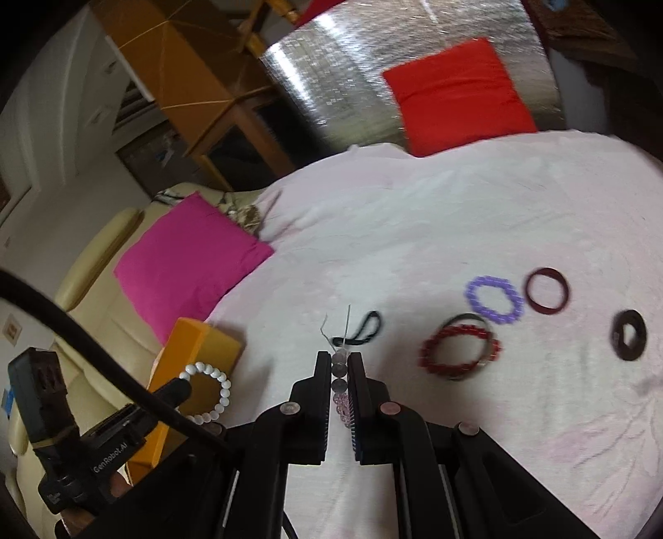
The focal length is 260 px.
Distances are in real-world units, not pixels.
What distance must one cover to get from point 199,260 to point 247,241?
0.13 meters

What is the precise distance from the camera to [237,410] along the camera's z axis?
0.969 feet

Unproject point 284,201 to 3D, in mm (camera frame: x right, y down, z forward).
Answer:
(-138, -245, 655)

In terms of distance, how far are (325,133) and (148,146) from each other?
14.468 ft

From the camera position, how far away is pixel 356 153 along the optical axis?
1.930 ft

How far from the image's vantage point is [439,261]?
28.0 centimetres

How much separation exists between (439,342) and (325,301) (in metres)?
0.18

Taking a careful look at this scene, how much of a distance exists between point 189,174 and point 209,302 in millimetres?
4161

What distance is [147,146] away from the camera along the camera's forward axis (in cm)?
306.9

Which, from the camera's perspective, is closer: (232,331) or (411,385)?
(411,385)

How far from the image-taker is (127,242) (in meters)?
0.70

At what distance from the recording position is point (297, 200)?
637 millimetres

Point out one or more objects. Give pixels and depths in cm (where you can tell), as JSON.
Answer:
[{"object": "red bead bracelet", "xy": [456, 350]}, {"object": "white bedspread", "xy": [414, 215], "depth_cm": 37.3}]

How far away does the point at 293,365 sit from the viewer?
301mm

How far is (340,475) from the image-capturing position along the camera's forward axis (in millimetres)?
179

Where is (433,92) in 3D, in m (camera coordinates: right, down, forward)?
(0.288, -0.589, 0.542)

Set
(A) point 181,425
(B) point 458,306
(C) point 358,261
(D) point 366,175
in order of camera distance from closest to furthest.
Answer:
(A) point 181,425, (B) point 458,306, (C) point 358,261, (D) point 366,175

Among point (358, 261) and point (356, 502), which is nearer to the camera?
point (356, 502)
